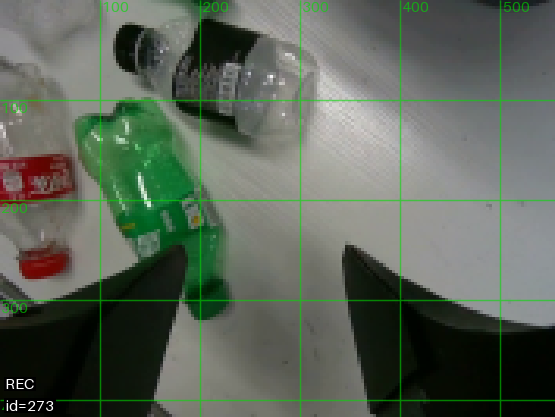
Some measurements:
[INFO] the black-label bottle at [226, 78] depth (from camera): 19 cm
